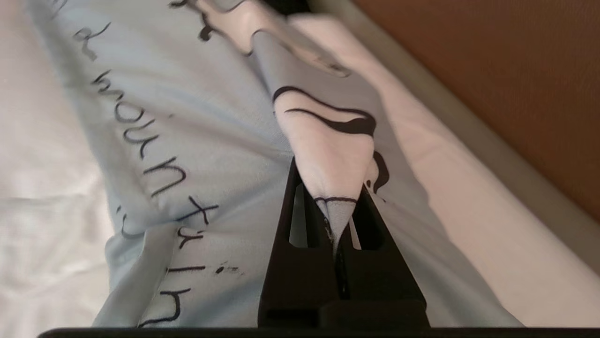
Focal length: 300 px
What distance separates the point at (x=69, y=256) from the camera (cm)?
roughly 40.9 centimetres
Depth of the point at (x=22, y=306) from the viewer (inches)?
roughly 14.5 inches
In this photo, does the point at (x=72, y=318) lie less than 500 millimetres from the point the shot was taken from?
yes
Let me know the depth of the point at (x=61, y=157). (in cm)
roughly 44.0 centimetres
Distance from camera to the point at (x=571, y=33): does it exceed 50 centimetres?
no
